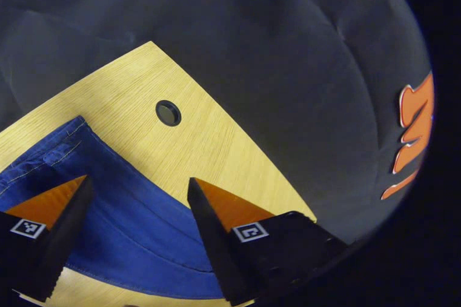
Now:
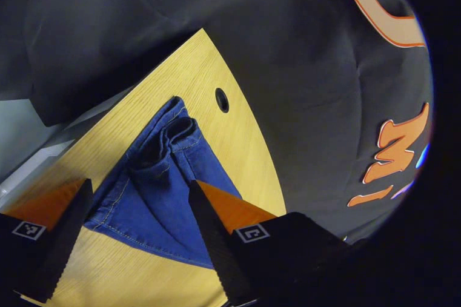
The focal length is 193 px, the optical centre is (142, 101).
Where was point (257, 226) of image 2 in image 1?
on the gripper
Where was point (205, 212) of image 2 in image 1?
on the gripper
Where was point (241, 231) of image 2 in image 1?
on the gripper
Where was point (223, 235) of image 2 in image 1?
on the gripper
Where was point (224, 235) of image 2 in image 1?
on the gripper
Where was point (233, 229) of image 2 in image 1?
on the gripper
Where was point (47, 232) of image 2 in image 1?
on the gripper
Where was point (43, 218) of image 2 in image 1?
on the gripper
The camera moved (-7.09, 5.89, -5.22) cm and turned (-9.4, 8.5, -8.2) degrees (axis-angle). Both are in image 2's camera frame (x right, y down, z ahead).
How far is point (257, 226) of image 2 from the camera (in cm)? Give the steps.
Same point in image 1: it moves with the camera, so can't triangulate
Depth ≈ 6.2 cm
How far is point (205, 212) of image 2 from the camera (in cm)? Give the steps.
Same point in image 1: it moves with the camera, so can't triangulate
Depth ≈ 10.2 cm
